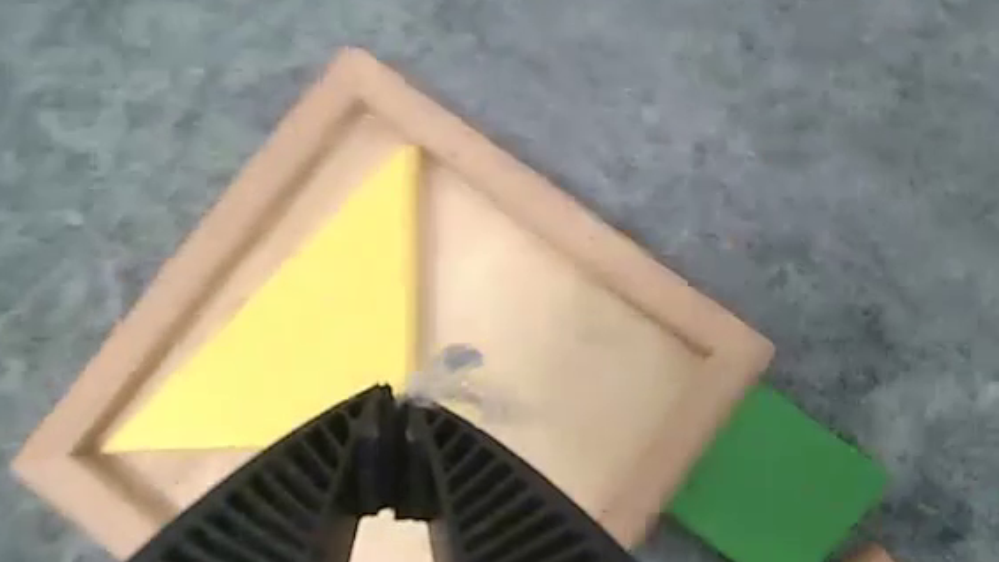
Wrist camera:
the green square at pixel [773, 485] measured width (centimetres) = 3.5
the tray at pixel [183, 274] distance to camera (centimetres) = 19.6
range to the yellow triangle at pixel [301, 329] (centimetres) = 19.4
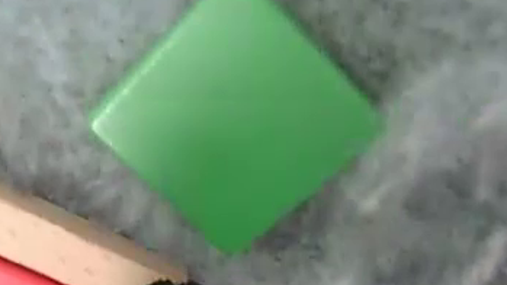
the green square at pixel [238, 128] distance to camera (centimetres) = 10.6
